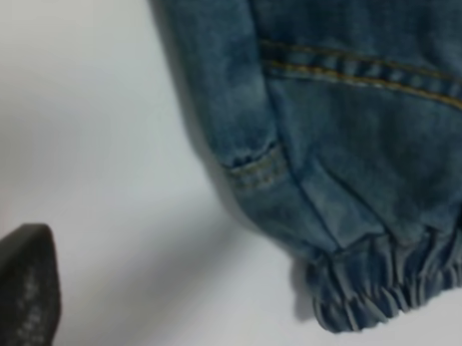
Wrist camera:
end effector to the denim @ (379,26) axial: 44 mm
the denim @ (379,26) L/R: right
